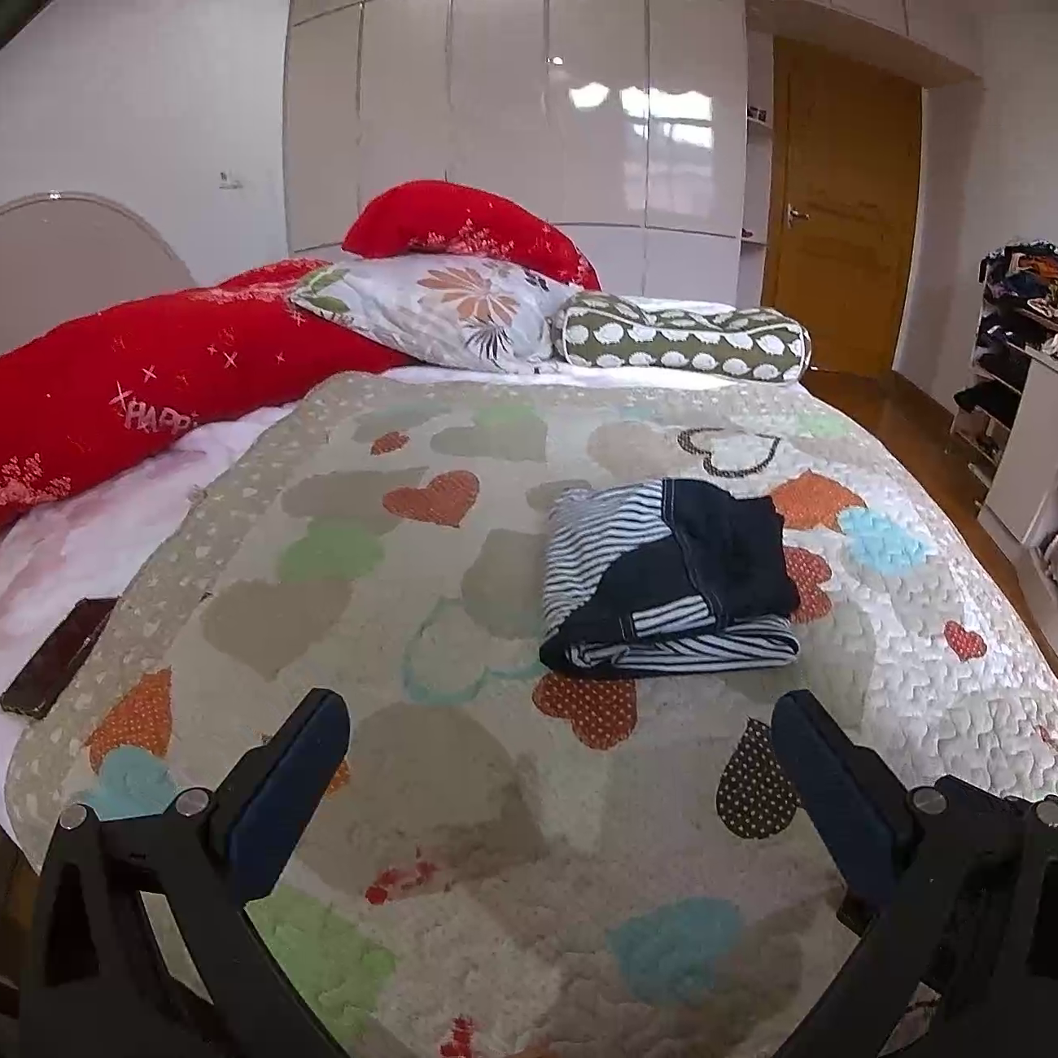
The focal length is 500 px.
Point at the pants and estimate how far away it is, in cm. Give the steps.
Pixel: (668, 579)
Edges: (543, 580), (789, 574)
Span in pixels = √((789 − 543)² + (580 − 574)²) = 246 px
Physical span ≈ 15.3 cm
Depth = focal length × physical span ÷ span in pixels = 500 × 15.3 ÷ 246 = 31.1 cm
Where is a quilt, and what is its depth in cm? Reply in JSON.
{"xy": [485, 815], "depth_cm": 21.5}
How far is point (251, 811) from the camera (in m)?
0.063
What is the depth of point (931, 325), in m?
2.073
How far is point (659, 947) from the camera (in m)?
0.160
